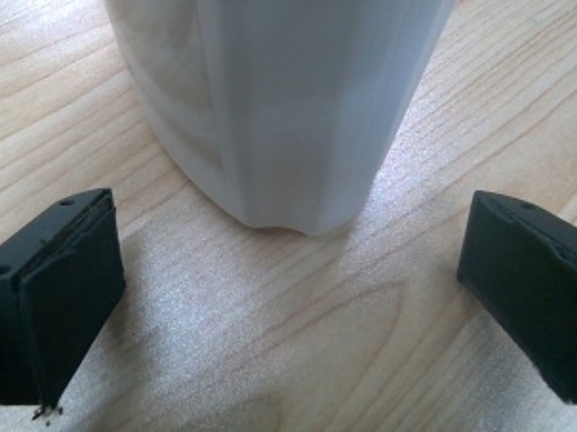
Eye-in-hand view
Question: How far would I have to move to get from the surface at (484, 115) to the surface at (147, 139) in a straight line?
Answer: 4.0 in

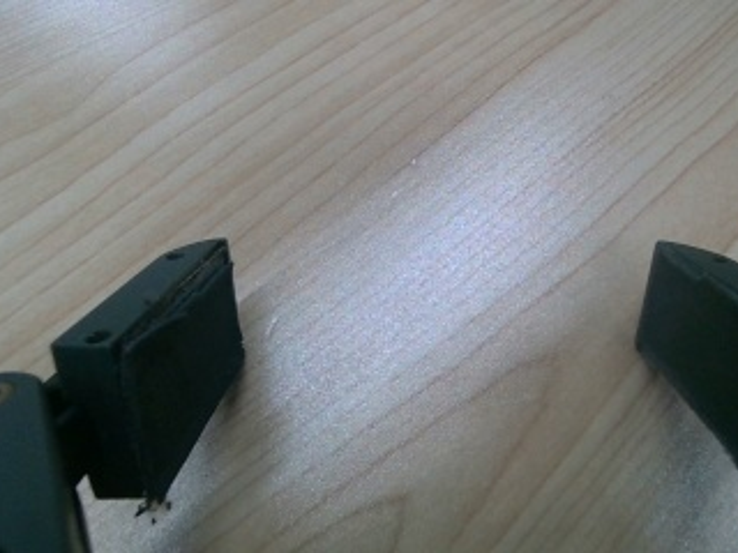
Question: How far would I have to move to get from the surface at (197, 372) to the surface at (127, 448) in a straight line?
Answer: 0.6 in

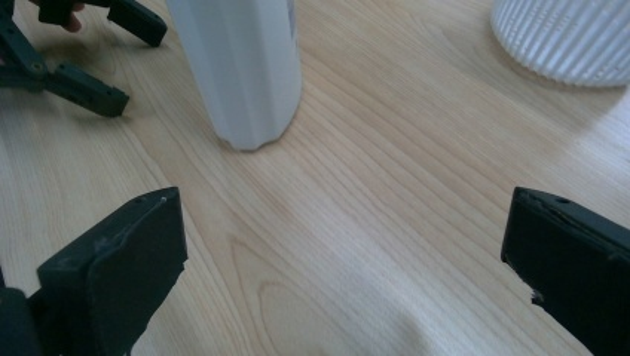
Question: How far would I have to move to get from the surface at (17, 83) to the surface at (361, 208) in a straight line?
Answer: 8.3 in

